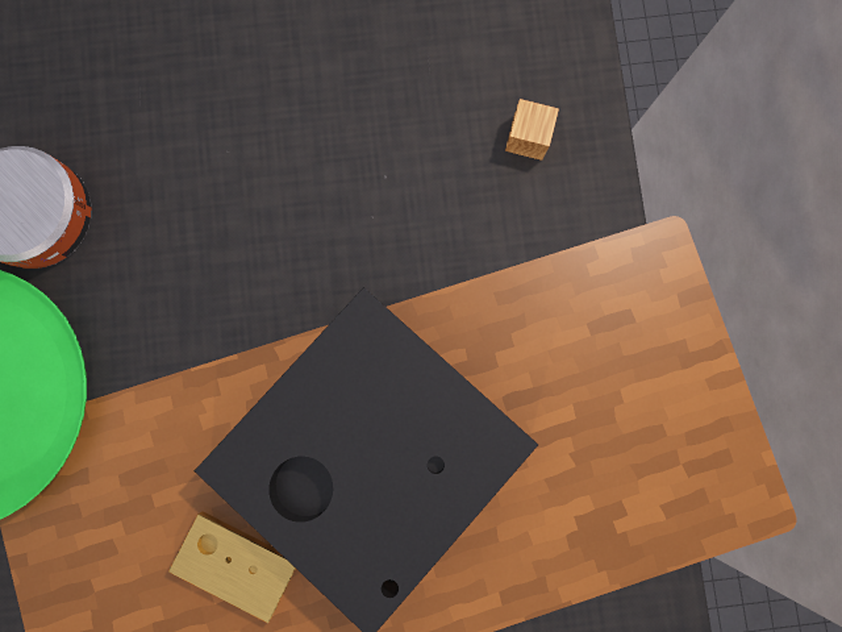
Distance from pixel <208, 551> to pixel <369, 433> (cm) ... 14.8
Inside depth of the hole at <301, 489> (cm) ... 2.2
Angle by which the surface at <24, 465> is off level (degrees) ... 1
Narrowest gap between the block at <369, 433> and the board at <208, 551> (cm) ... 0.5
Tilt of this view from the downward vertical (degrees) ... 7
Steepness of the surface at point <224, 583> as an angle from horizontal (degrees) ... 0
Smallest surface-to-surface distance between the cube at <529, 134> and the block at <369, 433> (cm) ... 15.3
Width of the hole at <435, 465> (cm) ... 1.2
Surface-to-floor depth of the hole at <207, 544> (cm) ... 0.8
